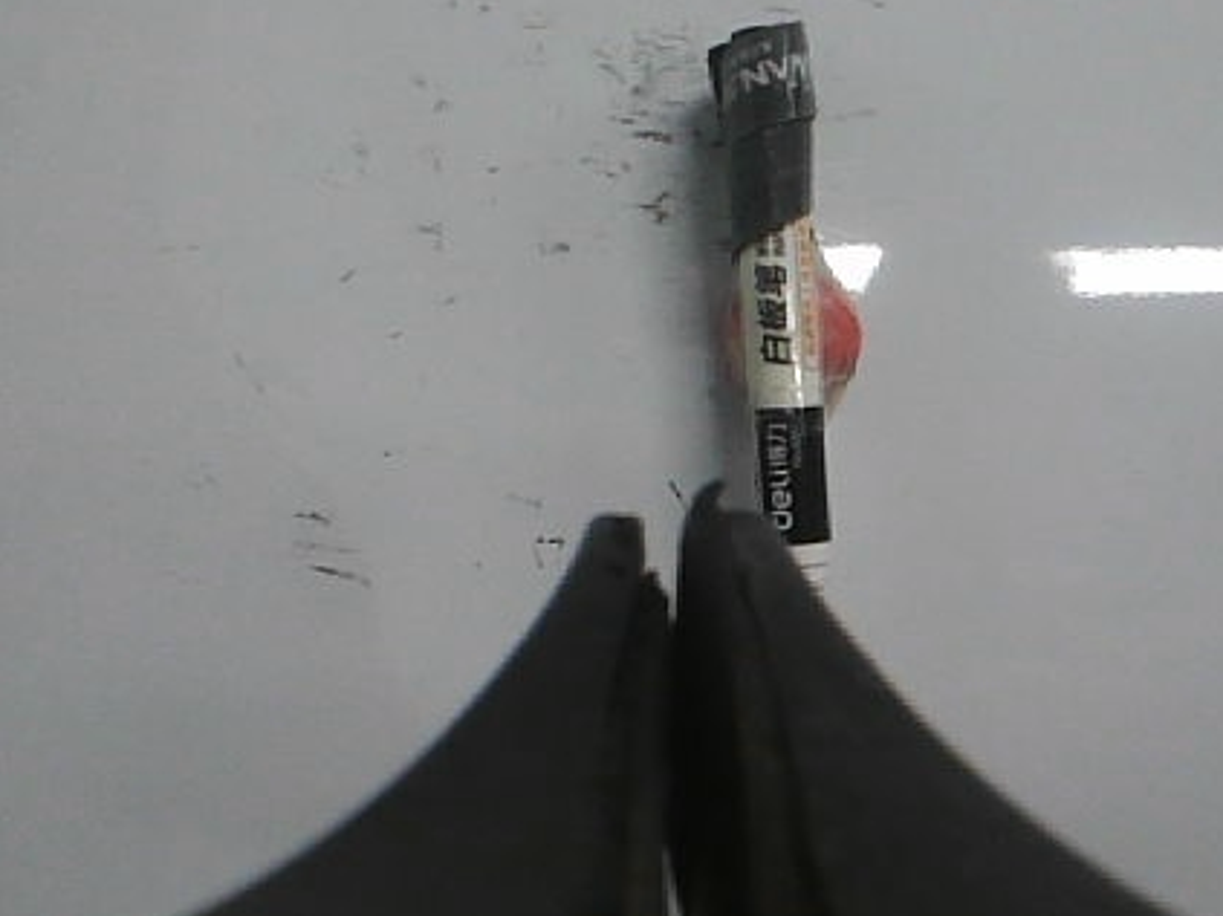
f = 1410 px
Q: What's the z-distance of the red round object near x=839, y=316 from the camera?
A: In this image, the depth of the red round object near x=839, y=316 is roughly 30.5 cm.
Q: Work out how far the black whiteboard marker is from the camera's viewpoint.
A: The estimated depth of the black whiteboard marker from the camera is 29.1 cm.
